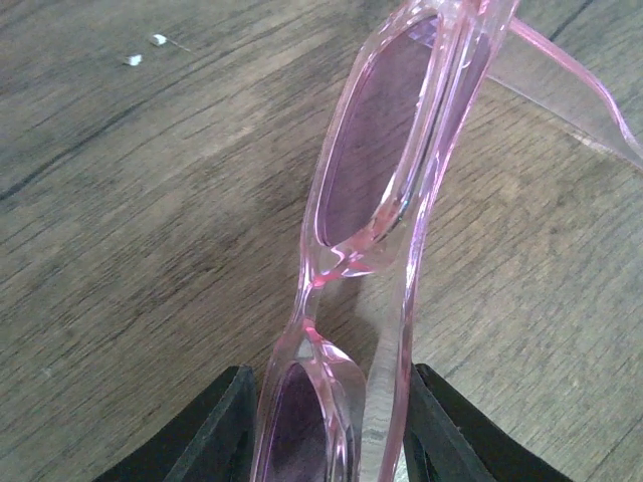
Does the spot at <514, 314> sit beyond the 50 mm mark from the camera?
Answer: Yes
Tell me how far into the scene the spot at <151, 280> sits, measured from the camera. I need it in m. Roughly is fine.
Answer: 0.09 m
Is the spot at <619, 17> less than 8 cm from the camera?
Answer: No
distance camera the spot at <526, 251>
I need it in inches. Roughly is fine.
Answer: 5 in
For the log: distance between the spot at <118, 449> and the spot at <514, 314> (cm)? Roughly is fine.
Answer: 11 cm
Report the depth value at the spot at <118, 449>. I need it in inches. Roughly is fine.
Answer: 4 in
